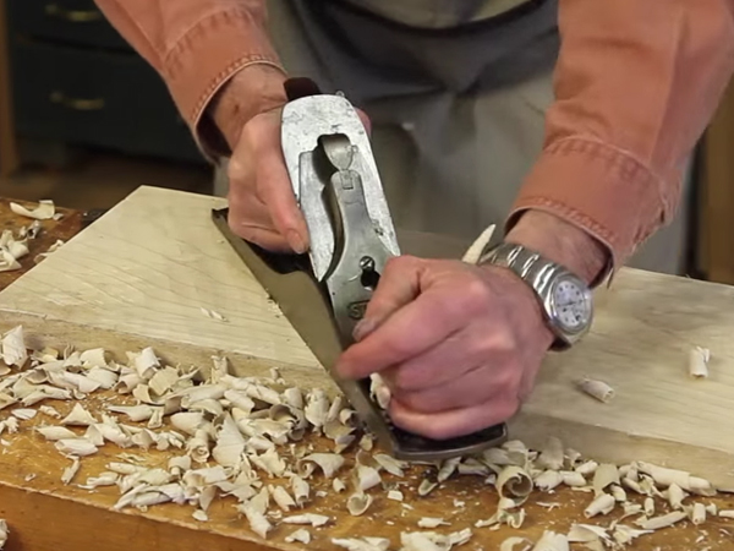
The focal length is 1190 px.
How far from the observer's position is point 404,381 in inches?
30.6

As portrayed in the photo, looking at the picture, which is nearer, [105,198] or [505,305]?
[505,305]

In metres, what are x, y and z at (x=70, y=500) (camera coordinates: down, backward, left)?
(0.15, -0.79, 0.20)

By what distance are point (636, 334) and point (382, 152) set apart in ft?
1.67

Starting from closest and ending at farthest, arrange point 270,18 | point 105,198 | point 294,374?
point 294,374 < point 270,18 < point 105,198

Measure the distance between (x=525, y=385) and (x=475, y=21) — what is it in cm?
55

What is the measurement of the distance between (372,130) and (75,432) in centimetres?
63

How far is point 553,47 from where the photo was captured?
4.18ft

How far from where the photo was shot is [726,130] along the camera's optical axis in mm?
2270

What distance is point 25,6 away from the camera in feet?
8.96

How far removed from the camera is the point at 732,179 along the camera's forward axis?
2330 mm

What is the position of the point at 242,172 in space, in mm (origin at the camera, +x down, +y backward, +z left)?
(-88, -1015, 106)

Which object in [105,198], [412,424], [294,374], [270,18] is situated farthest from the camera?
[105,198]

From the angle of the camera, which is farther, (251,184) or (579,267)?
(251,184)

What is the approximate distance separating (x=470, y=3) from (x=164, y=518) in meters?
0.68

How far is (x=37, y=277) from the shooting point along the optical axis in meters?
1.04

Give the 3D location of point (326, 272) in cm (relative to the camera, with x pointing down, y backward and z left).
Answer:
(0, -90, 3)

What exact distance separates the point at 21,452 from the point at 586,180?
1.47 feet

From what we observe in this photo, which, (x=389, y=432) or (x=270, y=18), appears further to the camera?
(x=270, y=18)

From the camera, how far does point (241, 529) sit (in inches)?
30.0

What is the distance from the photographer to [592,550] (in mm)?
761

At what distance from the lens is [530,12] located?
4.07ft

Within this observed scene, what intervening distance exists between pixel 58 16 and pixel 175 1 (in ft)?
5.66
